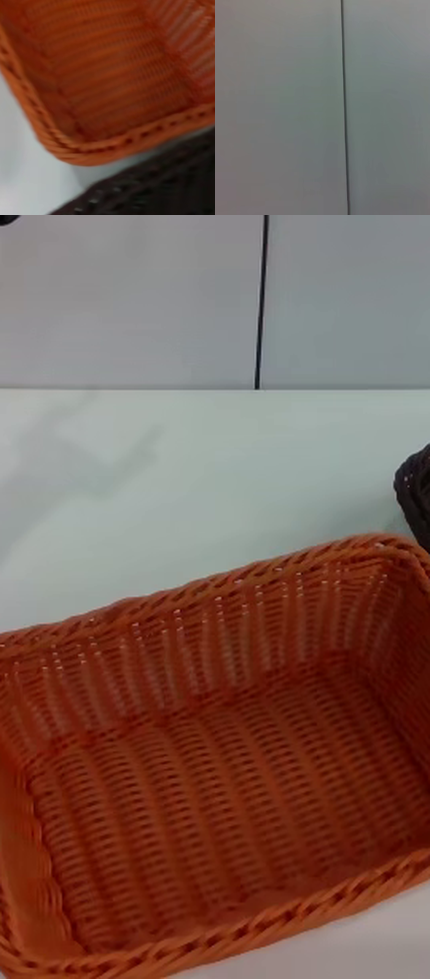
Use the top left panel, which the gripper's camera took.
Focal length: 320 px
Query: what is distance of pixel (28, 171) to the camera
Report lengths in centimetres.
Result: 28.5 centimetres
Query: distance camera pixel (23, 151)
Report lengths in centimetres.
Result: 29.3 centimetres
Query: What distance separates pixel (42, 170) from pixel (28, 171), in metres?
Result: 0.012 metres
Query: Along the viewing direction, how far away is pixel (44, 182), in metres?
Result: 0.282 metres
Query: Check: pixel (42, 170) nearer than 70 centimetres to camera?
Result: Yes
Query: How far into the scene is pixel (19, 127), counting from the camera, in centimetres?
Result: 30.2 centimetres
